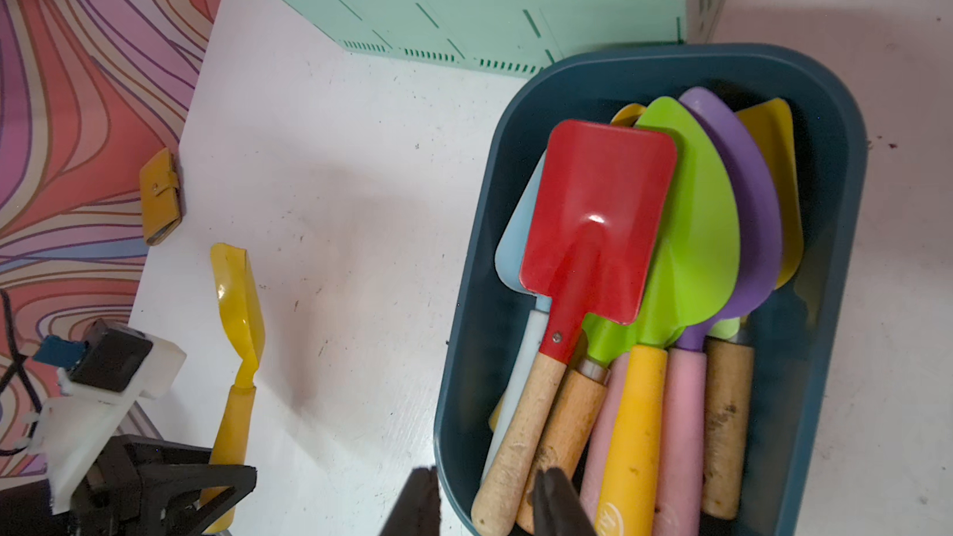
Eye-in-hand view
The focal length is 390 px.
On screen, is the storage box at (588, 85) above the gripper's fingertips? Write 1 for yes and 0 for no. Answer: 1
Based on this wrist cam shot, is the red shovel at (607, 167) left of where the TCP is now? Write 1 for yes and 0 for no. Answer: 0
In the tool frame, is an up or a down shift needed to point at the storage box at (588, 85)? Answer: up
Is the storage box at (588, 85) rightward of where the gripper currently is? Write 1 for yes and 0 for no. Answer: 1
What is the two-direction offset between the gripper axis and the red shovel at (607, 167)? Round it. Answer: right by 6 cm, up by 4 cm
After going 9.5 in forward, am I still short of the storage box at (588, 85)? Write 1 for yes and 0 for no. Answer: 0
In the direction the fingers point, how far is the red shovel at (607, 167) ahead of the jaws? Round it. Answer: 14 cm
